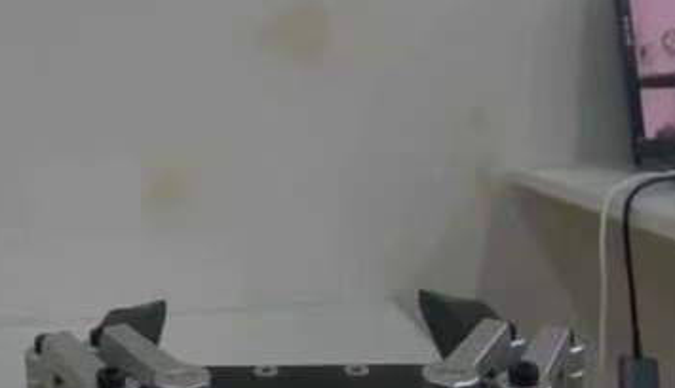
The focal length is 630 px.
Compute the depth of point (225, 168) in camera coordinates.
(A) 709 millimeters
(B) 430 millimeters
(A) 709 millimeters

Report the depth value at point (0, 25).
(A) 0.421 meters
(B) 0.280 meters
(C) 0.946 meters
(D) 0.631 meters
(D) 0.631 meters

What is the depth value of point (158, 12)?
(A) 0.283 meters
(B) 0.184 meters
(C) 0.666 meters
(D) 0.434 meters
(C) 0.666 meters

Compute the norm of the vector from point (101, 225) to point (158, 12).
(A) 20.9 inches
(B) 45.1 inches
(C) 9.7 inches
(C) 9.7 inches

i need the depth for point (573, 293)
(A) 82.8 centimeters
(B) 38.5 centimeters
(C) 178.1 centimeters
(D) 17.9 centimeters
(A) 82.8 centimeters

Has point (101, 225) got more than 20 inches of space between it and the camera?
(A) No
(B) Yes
(B) Yes

